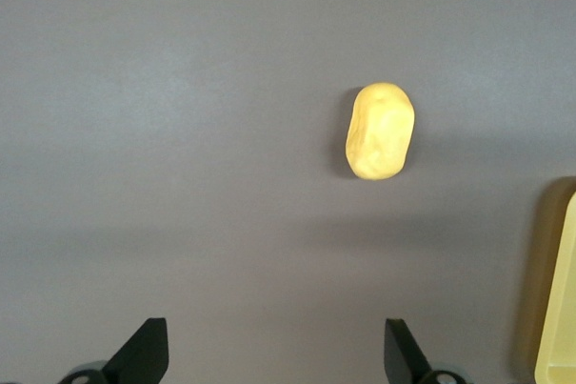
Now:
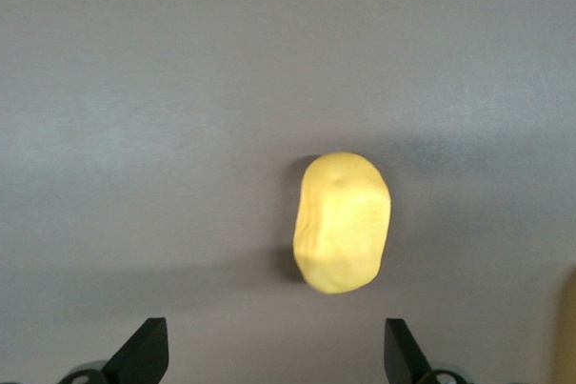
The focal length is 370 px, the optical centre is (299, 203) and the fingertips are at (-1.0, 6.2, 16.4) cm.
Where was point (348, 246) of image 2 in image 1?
[384, 144]
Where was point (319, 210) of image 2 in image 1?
[366, 118]
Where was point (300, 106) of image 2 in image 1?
[355, 50]
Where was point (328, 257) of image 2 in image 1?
[370, 151]
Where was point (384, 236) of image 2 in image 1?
[408, 140]
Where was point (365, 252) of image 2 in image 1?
[395, 148]
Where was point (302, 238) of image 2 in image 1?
[352, 139]
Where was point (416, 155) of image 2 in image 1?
[435, 90]
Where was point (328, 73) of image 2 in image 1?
[377, 28]
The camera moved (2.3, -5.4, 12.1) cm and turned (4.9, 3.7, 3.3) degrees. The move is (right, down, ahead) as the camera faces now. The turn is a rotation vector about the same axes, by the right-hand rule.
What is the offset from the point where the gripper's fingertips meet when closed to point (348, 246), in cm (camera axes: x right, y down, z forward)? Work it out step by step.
Match in image 1: (384, 144)
Lens distortion: small
Without the rotation = (384, 144) rotated by (-4.9, -3.7, -3.3) degrees = (356, 173)
Shift in y = 173 − 246 = -73 px
Pixels from centre = 173 − 203 = -30 px
Depth = (focal length × move down − pixels from centre × move ahead) / shift = (370 × (-5.4) − (-30) × 12.1) / (-73) = (-1998 − (-363)) / (-73) = -1635 / (-73) = 22.4 cm
Right of the camera = (x − centre x) × depth / focal length = (348 − 299) × 22.4 / 370 = 3.0 cm
Down from the camera = (y − centre y) × depth / focal length = (246 − 203) × 22.4 / 370 = 2.6 cm
From the fingertips = (right, down, depth) − fingertips = (3.0, 2.6, 22.4) − (-1.0, 6.2, 16.4) = (4.0, -3.6, 6.0) cm
Between the fingers? no
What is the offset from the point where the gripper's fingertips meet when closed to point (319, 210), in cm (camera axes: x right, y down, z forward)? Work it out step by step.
Match in image 1: (366, 118)
Lens distortion: small
Without the rotation = (366, 118) rotated by (-4.9, -3.7, -3.3) degrees = (337, 148)
Shift in y = 148 − 210 = -62 px
Pixels from centre = 148 − 203 = -55 px
Depth = (focal length × move down − pixels from centre × move ahead) / shift = (370 × (-5.4) − (-55) × 12.1) / (-62) = (-1998 − (-665.5)) / (-62) = -1332.5 / (-62) = 21.5 cm
Right of the camera = (x − centre x) × depth / focal length = (319 − 299) × 21.5 / 370 = 1.2 cm
Down from the camera = (y − centre y) × depth / focal length = (210 − 203) × 21.5 / 370 = 0.4 cm
From the fingertips = (right, down, depth) − fingertips = (1.2, 0.4, 21.5) − (-1.0, 6.2, 16.4) = (2.2, -5.8, 5.1) cm
Between the fingers? no
